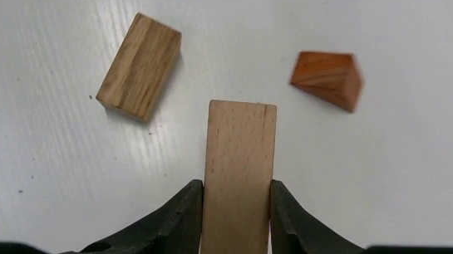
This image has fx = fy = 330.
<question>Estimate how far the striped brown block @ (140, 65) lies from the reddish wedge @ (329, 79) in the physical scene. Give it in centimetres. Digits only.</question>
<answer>13</answer>
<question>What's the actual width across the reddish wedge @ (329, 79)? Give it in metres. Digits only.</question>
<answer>0.03</answer>
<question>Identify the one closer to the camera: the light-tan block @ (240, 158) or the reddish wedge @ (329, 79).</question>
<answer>light-tan block</answer>
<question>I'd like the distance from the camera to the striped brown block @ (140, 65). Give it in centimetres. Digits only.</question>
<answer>19</answer>
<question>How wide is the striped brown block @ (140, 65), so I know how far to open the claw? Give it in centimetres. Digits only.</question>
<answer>3</answer>
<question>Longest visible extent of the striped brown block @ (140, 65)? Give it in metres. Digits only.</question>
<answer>0.06</answer>
